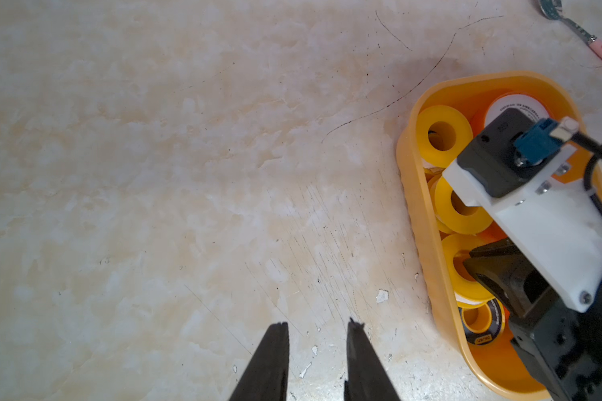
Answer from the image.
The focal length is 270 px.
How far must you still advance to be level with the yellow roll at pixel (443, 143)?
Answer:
19.4 centimeters
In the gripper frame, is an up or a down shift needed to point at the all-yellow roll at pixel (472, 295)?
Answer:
down
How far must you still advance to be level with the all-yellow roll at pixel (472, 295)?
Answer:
10.4 centimeters
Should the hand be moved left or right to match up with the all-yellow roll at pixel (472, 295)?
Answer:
right
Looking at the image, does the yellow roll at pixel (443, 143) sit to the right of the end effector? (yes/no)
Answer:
yes
